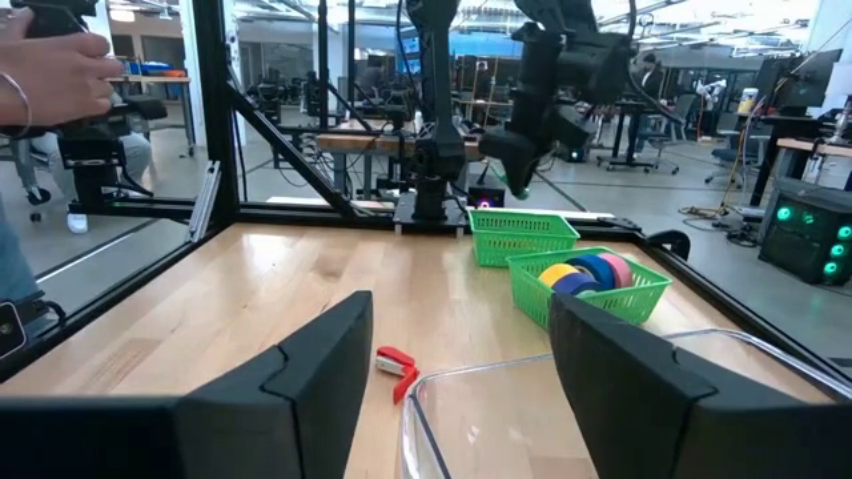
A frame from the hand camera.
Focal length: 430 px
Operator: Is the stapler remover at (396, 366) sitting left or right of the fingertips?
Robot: left
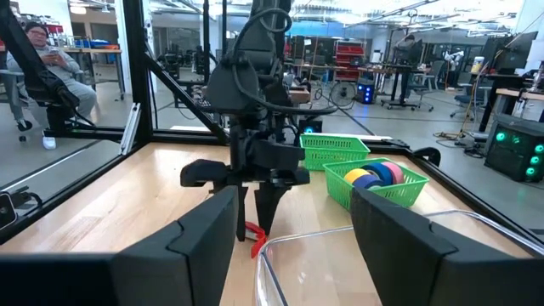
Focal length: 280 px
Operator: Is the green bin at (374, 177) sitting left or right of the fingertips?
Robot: right
